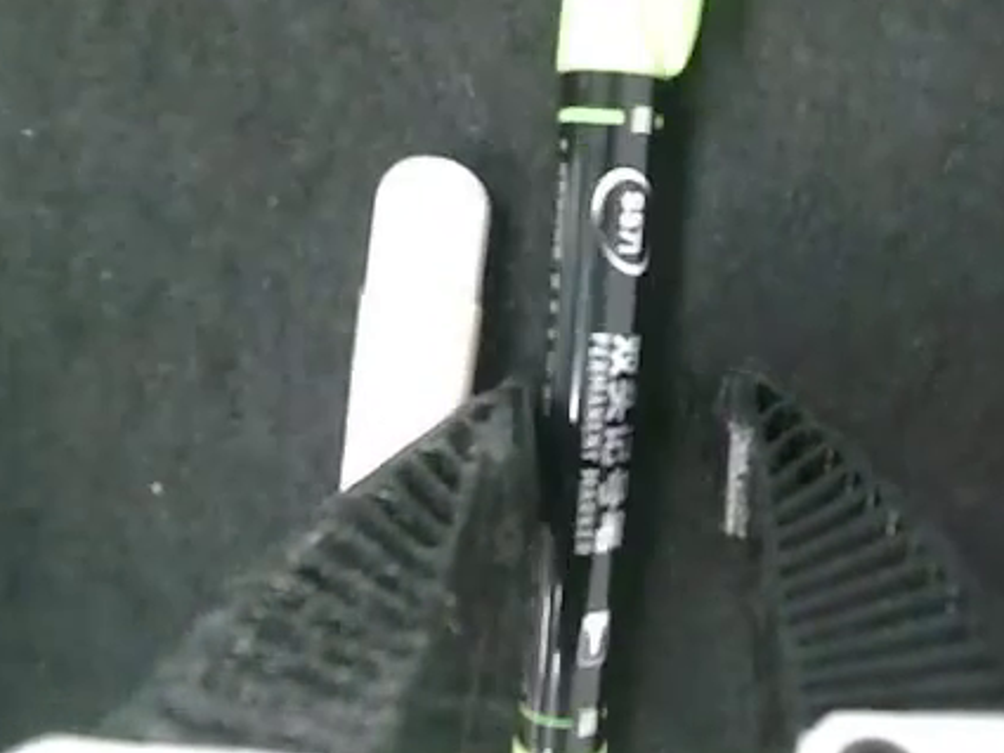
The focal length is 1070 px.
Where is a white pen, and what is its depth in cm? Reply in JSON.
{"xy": [414, 322], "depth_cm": 11.9}
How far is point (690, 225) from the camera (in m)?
0.124
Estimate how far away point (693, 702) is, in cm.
12.8
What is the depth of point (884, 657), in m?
0.090
